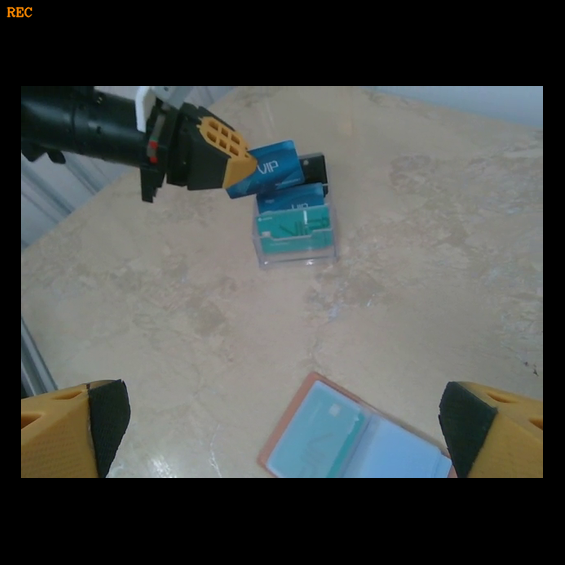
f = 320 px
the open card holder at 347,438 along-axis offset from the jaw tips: 0.13 meters
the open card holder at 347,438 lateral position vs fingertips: right 0.06 meters
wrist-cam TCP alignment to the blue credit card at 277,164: left 0.01 meters and up 0.03 meters
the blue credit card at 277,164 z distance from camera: 0.33 meters
